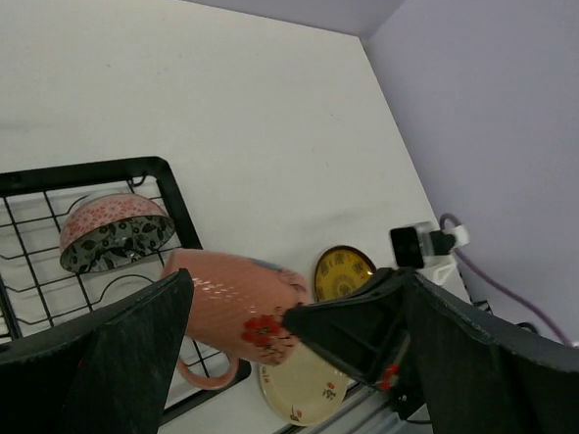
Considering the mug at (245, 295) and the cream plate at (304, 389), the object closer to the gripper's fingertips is the mug.
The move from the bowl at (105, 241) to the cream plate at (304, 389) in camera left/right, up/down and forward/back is 0.23 m right, 0.21 m down and 0.10 m forward.
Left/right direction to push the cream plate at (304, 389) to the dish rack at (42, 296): left.
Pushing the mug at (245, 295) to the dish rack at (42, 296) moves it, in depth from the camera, farther
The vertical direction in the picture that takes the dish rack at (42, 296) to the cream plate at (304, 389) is down.
